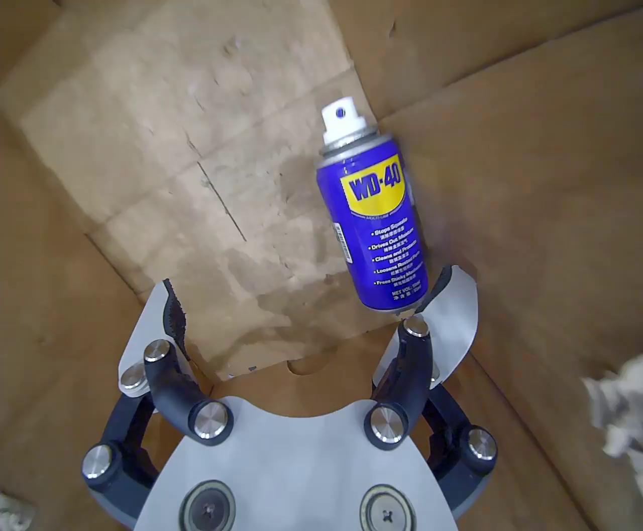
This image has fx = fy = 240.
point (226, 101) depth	139 mm
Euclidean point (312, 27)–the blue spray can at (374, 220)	109 mm
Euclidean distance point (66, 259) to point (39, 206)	39 mm
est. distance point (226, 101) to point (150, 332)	131 mm
